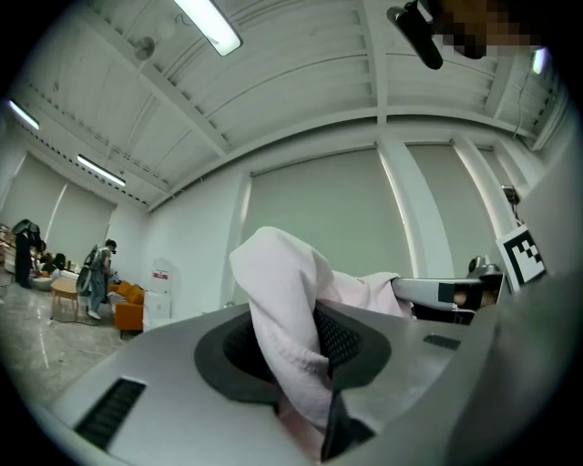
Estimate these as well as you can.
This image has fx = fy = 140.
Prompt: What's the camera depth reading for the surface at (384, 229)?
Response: About 0.963 m

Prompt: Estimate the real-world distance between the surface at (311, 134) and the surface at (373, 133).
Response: About 0.685 m

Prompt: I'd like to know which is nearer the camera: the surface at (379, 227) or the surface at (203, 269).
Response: The surface at (379, 227)

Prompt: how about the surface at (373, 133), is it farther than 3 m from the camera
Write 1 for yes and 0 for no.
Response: 0

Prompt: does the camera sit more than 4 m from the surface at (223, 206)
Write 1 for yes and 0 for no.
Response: 0

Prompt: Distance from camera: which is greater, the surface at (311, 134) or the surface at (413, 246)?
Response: The surface at (311, 134)

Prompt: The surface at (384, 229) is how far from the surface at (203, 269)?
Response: About 1.788 m

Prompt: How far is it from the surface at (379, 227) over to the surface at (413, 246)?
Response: About 0.295 m

